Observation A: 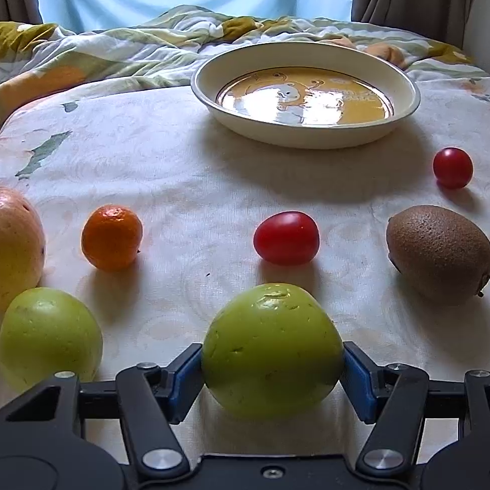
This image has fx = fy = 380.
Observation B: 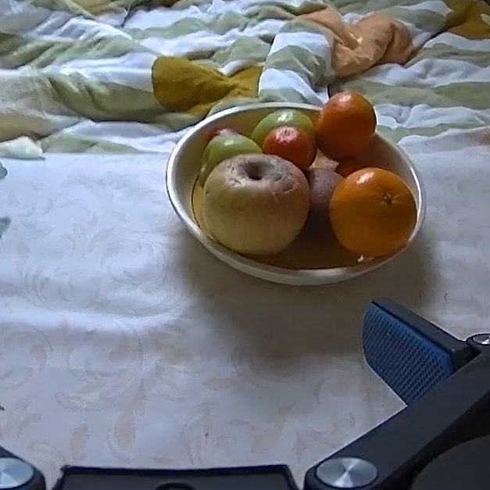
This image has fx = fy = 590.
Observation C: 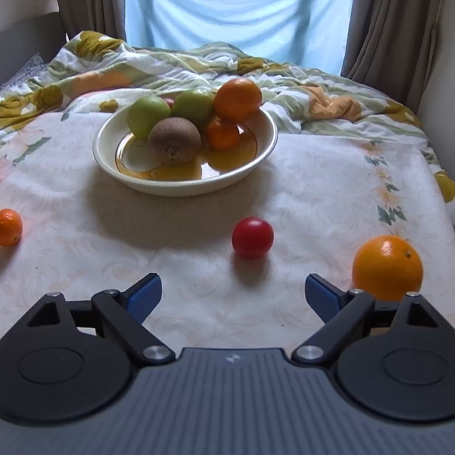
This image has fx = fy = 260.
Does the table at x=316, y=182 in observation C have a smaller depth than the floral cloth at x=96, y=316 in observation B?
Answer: Yes.
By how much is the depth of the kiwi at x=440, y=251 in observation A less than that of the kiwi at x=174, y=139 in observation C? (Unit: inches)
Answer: 2.5in.
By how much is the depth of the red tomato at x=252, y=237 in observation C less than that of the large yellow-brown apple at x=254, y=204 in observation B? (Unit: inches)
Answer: 6.5in.
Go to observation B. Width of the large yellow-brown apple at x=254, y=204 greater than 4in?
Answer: No.
